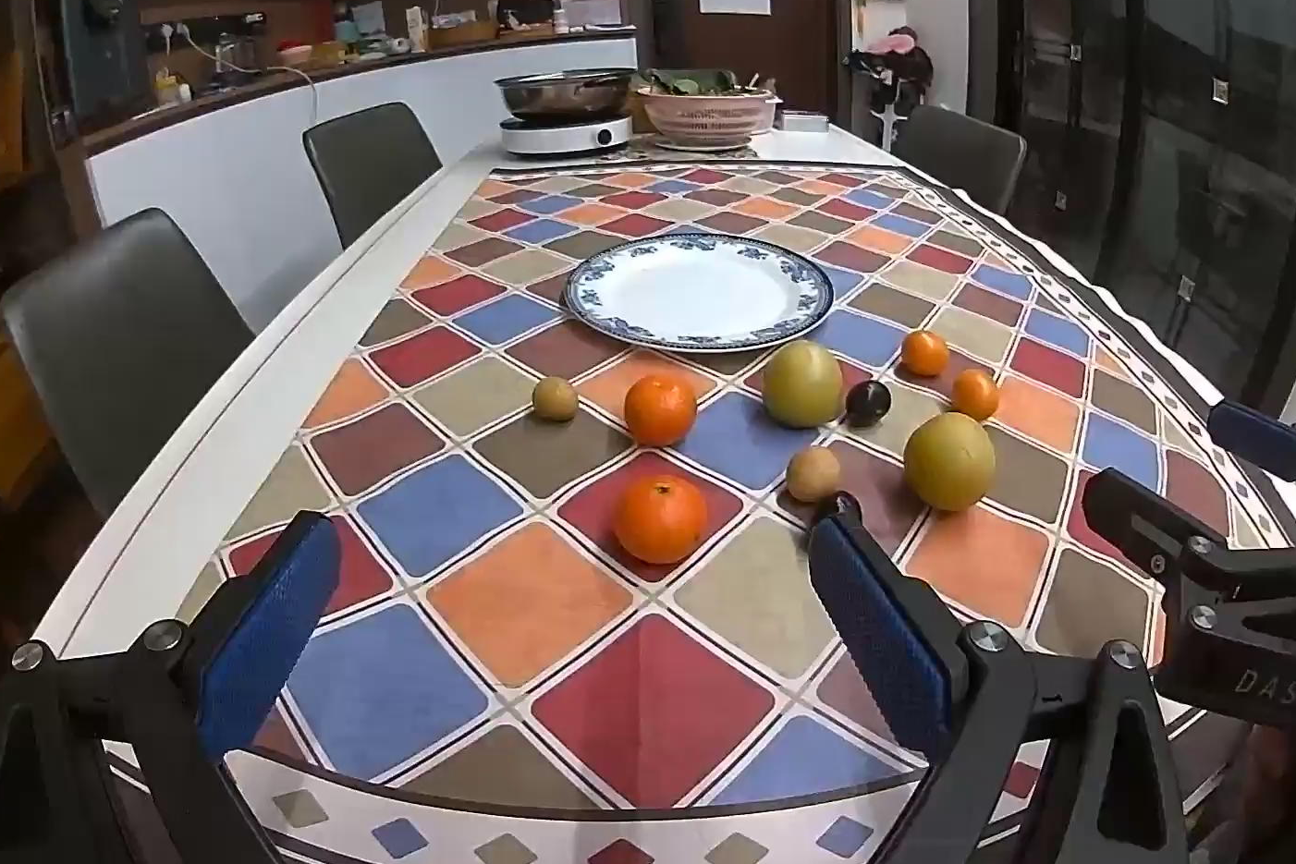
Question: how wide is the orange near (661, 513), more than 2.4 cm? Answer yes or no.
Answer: yes

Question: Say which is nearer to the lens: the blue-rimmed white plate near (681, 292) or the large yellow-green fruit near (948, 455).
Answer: the large yellow-green fruit

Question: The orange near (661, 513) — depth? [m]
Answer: 0.228 m

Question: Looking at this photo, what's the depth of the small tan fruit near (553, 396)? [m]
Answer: 0.325 m

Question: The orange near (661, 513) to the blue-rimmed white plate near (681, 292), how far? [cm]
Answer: 26.5 cm

